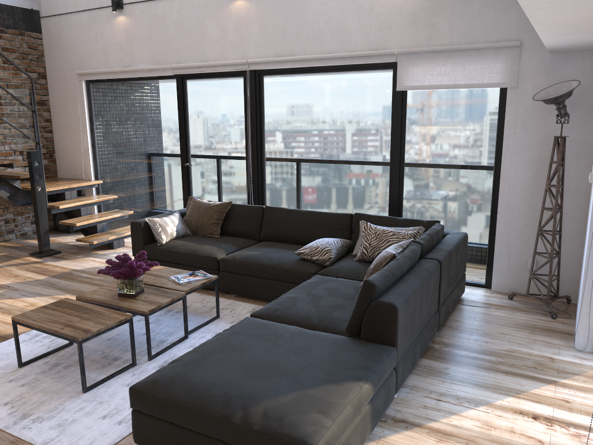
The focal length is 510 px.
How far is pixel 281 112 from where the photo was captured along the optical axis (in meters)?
5.46

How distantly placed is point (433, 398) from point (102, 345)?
89.6 inches

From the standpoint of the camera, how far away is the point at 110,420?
8.99 feet

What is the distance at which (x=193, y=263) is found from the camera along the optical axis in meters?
4.72

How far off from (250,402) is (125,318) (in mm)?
1332

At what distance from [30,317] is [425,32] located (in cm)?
384

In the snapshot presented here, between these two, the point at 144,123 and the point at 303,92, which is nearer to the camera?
the point at 303,92

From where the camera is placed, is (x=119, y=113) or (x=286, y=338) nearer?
(x=286, y=338)

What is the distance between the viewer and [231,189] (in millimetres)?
5972

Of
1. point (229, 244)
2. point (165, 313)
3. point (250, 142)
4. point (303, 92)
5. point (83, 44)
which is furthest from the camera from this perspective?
point (83, 44)

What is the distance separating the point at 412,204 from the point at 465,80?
4.02 ft

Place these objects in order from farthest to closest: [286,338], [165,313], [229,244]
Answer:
[229,244] → [165,313] → [286,338]

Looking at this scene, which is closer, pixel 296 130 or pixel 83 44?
pixel 296 130

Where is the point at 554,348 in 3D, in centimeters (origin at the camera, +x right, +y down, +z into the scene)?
(178, 81, 354)

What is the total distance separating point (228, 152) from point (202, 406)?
402 cm

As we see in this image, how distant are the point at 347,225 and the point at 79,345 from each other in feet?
8.42

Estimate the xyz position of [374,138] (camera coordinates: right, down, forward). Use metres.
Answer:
(0.76, -0.90, 5.02)

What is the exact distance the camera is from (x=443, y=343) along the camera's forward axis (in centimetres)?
363

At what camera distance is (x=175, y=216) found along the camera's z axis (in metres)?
5.21

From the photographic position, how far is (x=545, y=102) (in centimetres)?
388

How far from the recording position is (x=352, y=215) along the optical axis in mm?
4736

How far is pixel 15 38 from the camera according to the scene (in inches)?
258

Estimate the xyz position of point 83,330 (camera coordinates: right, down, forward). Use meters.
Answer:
(-1.26, 0.59, 3.03)
